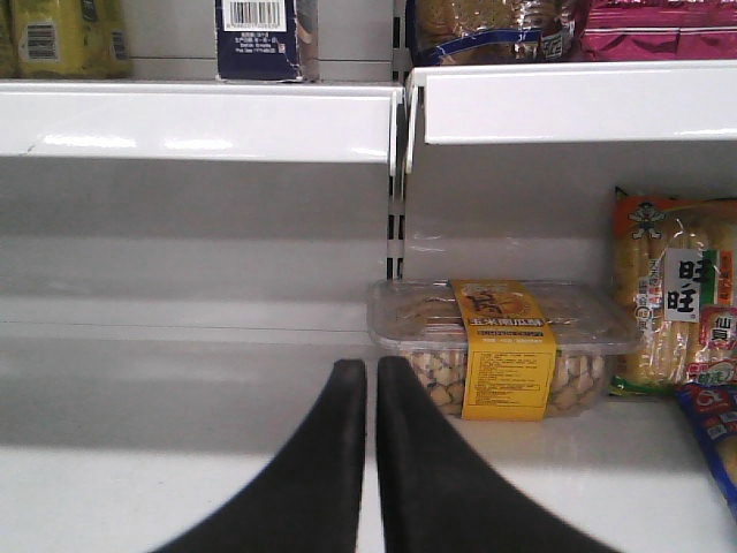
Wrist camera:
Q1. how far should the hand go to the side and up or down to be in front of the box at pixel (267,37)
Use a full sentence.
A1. Lining the jaws up with the box at pixel (267,37) requires a translation of 1.9 in left and 2.9 in up.

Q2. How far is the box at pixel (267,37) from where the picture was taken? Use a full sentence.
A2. The distance from the camera to the box at pixel (267,37) comes out to 11.4 in.

